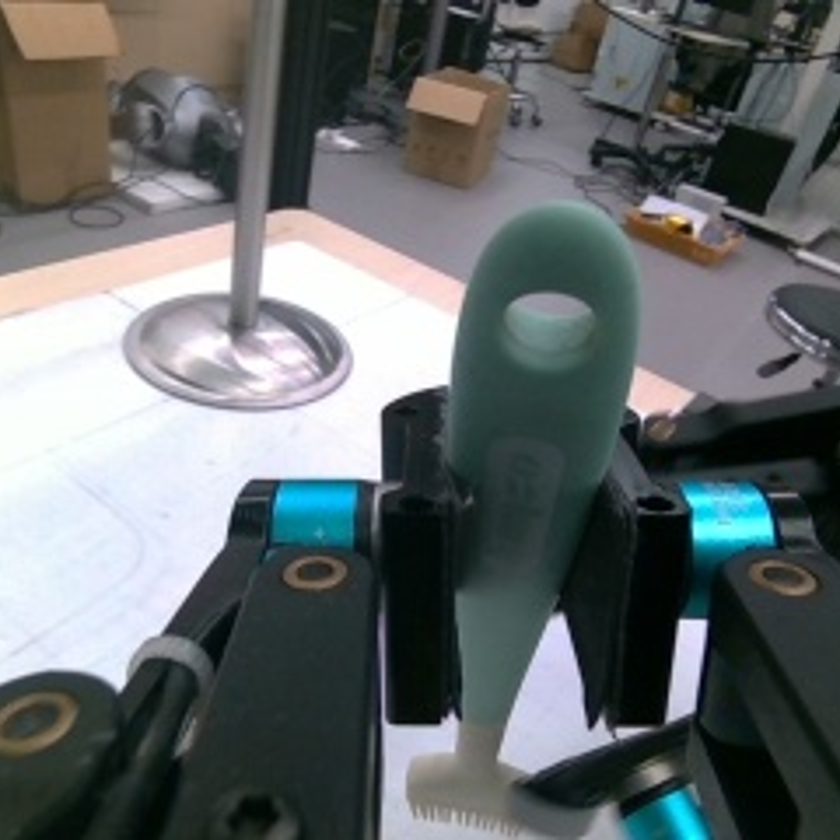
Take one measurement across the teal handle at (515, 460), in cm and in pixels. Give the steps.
Real size: about 1.8 cm
Edges: (449, 447), (600, 477)
Apparent size = sqrt((600 - 449)^2 + (477 - 447)^2) = 154 px
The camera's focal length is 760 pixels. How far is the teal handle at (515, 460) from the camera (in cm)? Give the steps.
Depth = focal length * real size / apparent size = 760 * 1.8 / 154 = 8.9 cm
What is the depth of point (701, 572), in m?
0.08
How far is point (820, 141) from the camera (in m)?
3.13
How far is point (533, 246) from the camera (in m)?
0.08
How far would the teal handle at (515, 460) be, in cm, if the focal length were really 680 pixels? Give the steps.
Depth = focal length * real size / apparent size = 680 * 1.8 / 154 = 7.9 cm
